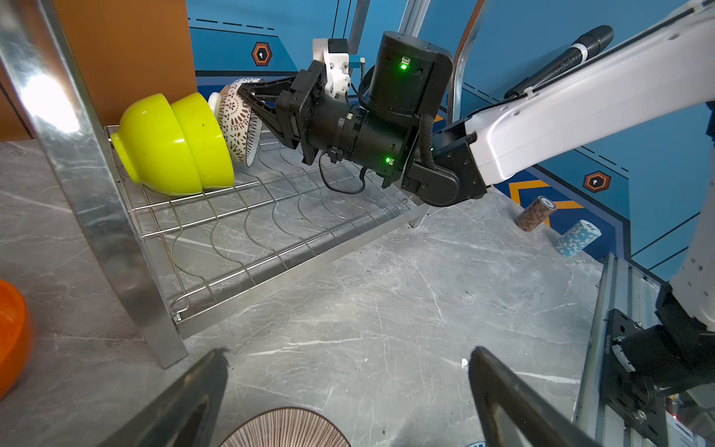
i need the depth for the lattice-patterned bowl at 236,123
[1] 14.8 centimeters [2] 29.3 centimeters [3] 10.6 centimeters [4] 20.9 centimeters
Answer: 2
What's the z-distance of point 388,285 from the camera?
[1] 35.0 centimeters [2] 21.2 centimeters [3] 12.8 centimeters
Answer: 1
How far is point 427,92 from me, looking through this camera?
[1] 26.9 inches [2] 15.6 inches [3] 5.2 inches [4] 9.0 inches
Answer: 4
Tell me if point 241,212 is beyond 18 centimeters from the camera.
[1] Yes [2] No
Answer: 1
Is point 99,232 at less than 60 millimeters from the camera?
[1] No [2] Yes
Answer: 1
